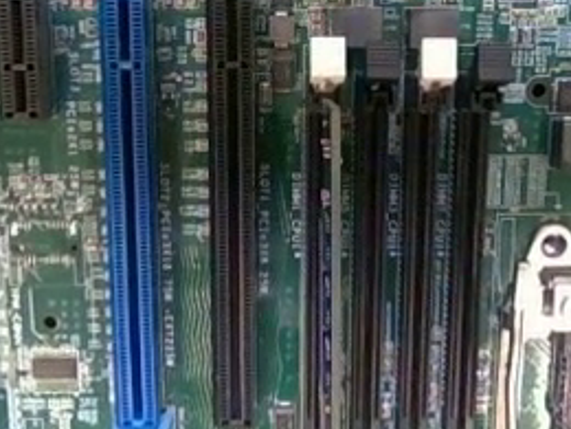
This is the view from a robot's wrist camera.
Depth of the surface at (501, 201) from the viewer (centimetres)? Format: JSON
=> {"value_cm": 18.3}
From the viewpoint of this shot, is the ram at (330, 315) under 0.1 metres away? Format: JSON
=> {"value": false}
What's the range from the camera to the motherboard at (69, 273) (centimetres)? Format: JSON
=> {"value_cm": 18.4}
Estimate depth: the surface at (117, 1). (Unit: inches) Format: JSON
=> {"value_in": 6.4}
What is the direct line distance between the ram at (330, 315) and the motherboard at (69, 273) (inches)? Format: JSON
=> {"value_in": 2.2}
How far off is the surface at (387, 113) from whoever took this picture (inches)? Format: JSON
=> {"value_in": 6.8}
